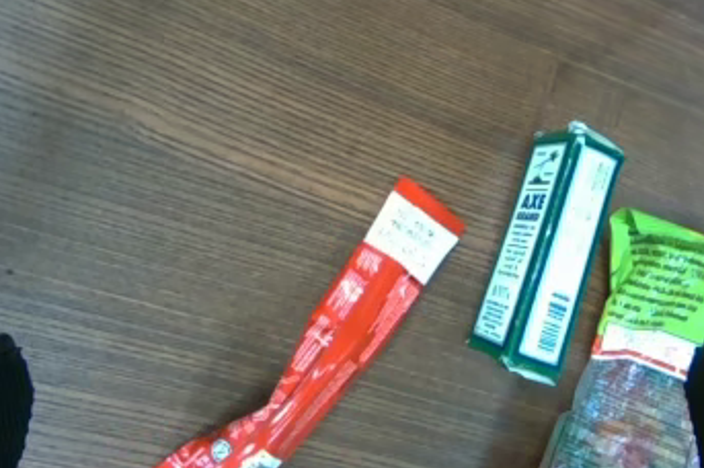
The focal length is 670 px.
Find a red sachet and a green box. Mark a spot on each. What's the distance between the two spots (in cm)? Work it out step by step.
Red sachet: at (222, 464), depth ~ 23.6 cm
Green box: at (522, 329), depth ~ 24.8 cm
Difference across the image ~ 11.8 cm
Depth difference = 24.8 - 23.6 = 1.2 cm
Straight-line distance = sqrt(difference across the image**2 + depth difference**2) = sqrt(11.8**2 + 1.2**2) = 11.9 cm
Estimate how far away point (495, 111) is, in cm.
29.2
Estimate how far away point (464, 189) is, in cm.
28.4
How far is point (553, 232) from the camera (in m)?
0.255
